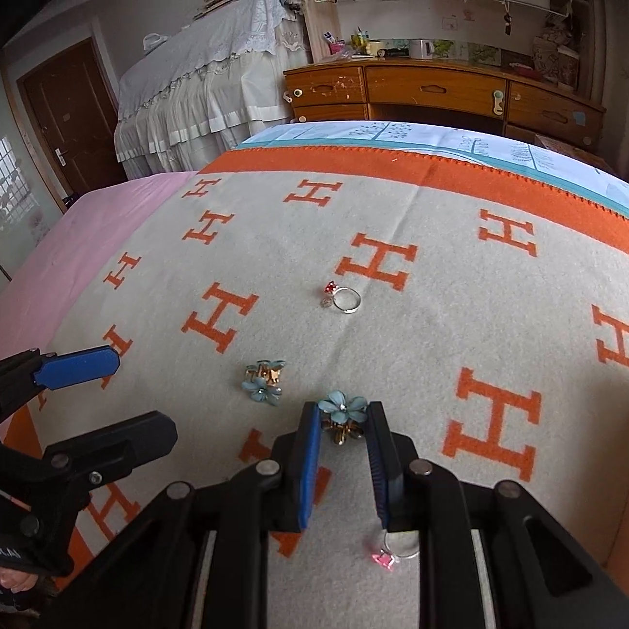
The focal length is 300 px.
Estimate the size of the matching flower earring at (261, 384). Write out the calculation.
Physical size ≈ 2.2 cm
Opposite edges: (259, 402), (264, 360)
Size in the image = √((264 − 259)² + (402 − 360)²) = 42 px
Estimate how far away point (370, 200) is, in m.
0.229
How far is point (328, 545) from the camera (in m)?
0.100
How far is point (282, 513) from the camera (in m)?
0.066
